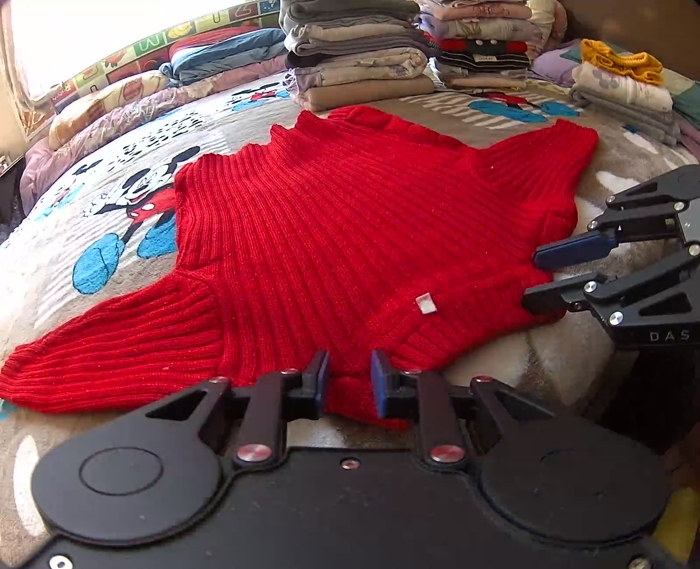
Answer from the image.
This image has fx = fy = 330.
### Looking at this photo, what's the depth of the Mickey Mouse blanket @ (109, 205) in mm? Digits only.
399

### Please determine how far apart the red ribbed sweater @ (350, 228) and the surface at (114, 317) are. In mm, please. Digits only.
188

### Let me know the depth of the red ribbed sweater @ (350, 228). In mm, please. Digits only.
230

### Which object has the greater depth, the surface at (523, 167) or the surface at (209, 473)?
surface at (523, 167)

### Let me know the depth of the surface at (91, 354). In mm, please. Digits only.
175

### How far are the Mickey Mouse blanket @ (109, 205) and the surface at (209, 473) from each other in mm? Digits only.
521

